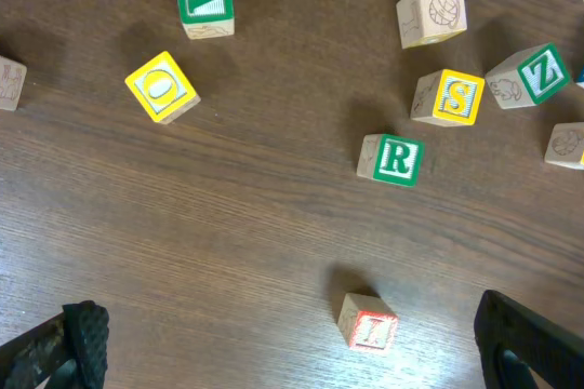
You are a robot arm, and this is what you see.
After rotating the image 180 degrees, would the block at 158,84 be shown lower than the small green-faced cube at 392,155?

yes

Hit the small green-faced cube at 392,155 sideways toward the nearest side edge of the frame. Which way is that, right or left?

right

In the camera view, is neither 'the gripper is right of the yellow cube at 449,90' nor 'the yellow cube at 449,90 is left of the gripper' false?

no

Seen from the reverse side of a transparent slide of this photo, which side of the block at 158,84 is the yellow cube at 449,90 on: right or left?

left

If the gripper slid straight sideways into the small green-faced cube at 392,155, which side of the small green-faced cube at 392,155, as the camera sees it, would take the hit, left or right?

left

